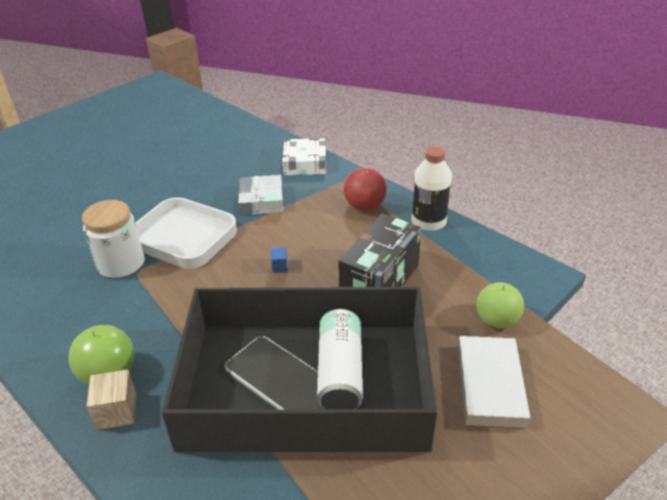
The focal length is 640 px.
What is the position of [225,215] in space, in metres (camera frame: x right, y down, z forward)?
(-0.182, -0.059, 1.073)

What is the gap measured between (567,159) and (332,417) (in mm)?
2314

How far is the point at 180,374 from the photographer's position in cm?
76.0

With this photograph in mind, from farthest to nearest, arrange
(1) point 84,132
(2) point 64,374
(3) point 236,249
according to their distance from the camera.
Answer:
(1) point 84,132 → (3) point 236,249 → (2) point 64,374

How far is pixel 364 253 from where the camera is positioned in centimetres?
89.3

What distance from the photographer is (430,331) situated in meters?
0.88

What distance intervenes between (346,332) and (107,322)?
0.36 meters

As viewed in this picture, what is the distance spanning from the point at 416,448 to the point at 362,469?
67 millimetres

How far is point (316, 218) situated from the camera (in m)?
1.09

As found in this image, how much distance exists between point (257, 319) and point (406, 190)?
1.365 feet

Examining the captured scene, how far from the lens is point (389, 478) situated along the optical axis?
71.2 centimetres

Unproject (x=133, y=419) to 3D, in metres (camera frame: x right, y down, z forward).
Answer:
(-0.243, 0.207, 0.777)

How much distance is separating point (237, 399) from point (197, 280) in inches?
9.52

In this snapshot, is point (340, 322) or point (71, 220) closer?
point (340, 322)

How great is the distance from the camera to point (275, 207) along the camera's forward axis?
1096 millimetres

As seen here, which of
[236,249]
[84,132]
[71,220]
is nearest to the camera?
[236,249]

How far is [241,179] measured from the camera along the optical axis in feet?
3.73

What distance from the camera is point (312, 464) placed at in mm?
728

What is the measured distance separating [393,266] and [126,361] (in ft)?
1.22

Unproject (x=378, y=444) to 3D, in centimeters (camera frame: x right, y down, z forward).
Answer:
(5.2, 22.2, 72.8)

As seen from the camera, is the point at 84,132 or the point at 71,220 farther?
the point at 84,132

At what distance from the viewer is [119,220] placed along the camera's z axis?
0.93 metres

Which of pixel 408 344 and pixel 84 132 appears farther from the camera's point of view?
pixel 84 132
